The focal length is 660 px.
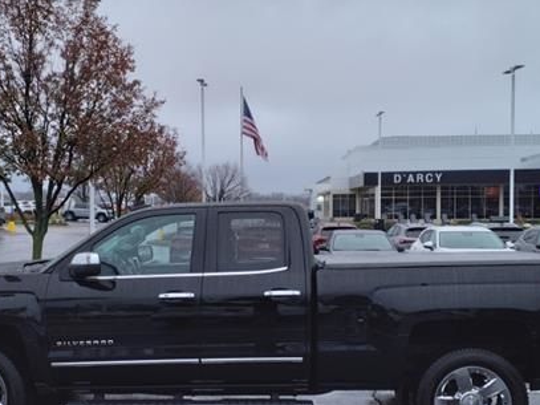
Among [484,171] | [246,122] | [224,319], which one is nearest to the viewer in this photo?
[224,319]

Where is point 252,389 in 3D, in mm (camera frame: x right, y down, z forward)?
(-136, 1475, 5146)

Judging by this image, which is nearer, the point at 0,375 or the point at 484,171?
the point at 0,375

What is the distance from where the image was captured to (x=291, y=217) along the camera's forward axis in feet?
17.6

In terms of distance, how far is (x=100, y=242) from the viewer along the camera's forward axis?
17.3ft

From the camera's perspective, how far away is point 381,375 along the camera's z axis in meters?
5.08

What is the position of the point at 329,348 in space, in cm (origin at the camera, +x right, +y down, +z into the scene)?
(45, 112, 503)

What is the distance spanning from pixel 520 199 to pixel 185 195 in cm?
2816

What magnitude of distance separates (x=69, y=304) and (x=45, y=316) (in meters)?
0.21

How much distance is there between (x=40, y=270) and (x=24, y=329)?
507mm

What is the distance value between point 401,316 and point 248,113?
945 inches

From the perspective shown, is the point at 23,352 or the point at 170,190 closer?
the point at 23,352

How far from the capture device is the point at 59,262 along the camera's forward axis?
17.0ft

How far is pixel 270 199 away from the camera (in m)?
5.55

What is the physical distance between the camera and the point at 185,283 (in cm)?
507

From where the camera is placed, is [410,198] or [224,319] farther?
[410,198]

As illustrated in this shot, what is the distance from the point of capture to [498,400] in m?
5.05

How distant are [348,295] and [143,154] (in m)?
9.10

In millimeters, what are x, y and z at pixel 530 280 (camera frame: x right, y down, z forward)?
(1966, 596, 5079)

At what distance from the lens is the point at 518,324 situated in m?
5.16

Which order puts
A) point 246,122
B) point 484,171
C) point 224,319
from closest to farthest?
point 224,319 < point 246,122 < point 484,171

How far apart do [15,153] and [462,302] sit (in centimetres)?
822

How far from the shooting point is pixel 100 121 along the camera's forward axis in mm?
11254
